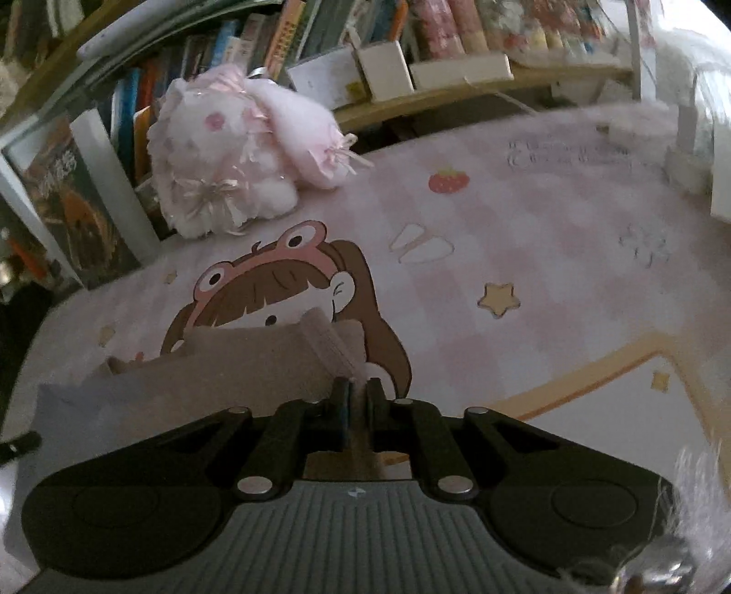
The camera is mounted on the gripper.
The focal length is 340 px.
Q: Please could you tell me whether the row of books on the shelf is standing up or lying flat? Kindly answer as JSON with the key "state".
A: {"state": "standing up"}
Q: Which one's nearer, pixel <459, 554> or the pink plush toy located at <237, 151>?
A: Pixel <459, 554>
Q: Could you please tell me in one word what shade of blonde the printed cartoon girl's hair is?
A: Brown
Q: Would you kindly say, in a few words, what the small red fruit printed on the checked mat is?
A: A strawberry
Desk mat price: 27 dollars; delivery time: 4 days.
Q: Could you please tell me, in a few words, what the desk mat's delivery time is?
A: 4 days
